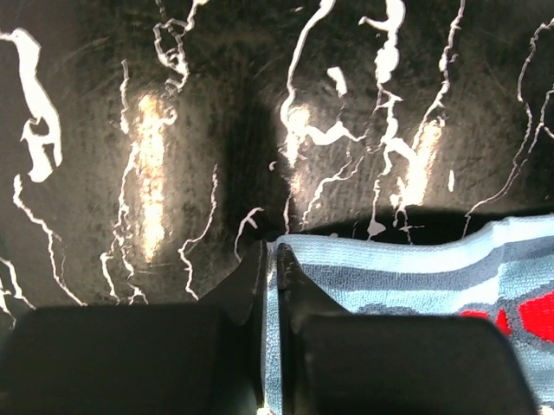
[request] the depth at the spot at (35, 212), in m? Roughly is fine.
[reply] approximately 0.13 m
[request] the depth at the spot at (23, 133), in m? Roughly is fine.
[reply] approximately 0.12 m
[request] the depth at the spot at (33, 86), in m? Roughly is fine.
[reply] approximately 0.12 m
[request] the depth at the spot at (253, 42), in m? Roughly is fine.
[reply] approximately 0.12 m
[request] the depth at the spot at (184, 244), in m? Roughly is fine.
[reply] approximately 0.15 m
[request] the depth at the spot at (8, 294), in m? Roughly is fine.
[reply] approximately 0.15 m
